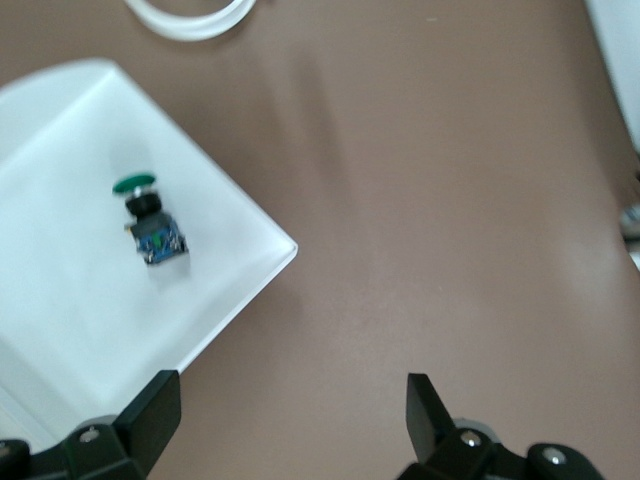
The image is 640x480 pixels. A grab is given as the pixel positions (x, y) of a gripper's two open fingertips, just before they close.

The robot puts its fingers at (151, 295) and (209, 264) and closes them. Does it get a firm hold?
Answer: No

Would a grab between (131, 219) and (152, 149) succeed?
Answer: No

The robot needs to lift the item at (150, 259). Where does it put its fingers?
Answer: [[124, 235], [183, 208]]

